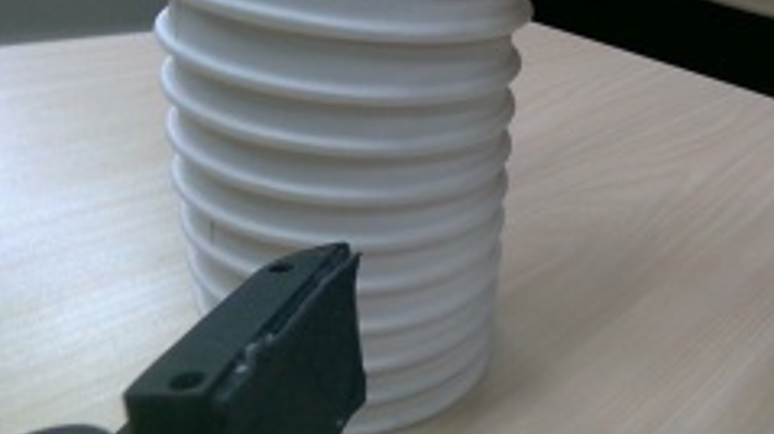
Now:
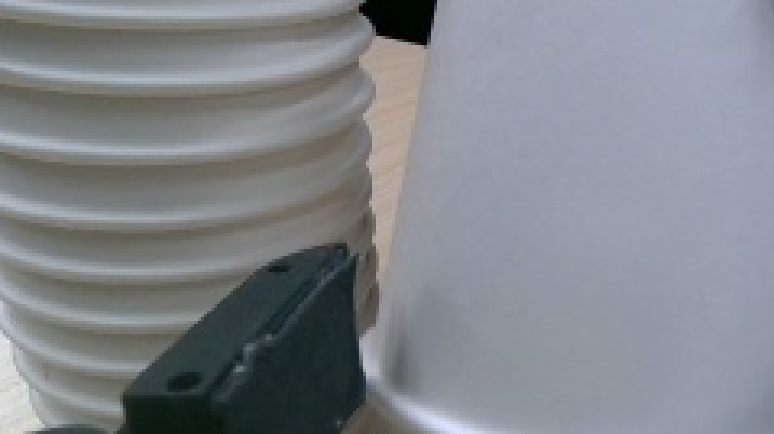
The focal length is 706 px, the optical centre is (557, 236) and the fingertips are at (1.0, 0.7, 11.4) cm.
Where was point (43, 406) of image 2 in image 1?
[202, 300]
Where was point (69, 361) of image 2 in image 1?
[227, 261]
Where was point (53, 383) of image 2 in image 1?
[213, 280]
